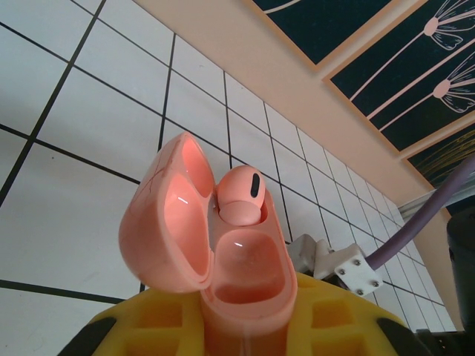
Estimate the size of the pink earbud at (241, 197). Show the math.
Actual size ≈ 1.8 cm
Endpoints: (241, 166), (241, 225)
Apparent size = 225 - 166 = 59 px
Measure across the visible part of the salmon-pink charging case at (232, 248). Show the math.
Actual size ≈ 4.1 cm
Endpoints: (137, 190), (296, 288)
Apparent size = √((296 - 137)² + (288 - 190)²) = 187 px
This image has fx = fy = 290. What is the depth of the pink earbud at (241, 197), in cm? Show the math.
Depth = focal length × actual size / apparent size = 290 × 1.8 / 59 = 8.8 cm
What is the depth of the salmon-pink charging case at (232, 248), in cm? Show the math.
Depth = focal length × actual size / apparent size = 290 × 4.1 / 187 = 6.4 cm
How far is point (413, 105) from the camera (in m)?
0.60
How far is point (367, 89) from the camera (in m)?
0.56
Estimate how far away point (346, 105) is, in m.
0.59
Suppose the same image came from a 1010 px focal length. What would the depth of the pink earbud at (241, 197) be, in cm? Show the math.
Depth = focal length × actual size / apparent size = 1010 × 1.8 / 59 = 30.8 cm
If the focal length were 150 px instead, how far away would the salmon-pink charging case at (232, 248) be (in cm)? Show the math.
Depth = focal length × actual size / apparent size = 150 × 4.1 / 187 = 3.3 cm
